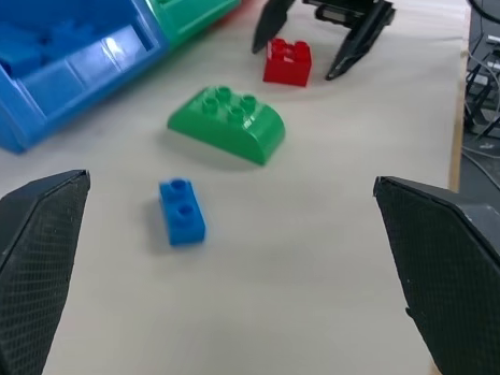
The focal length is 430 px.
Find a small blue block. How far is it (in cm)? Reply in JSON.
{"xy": [186, 228], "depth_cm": 18.9}
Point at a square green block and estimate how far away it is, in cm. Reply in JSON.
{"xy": [229, 120], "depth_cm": 23.9}
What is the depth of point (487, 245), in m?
0.07
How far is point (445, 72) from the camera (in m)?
0.35
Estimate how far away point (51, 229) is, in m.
0.08
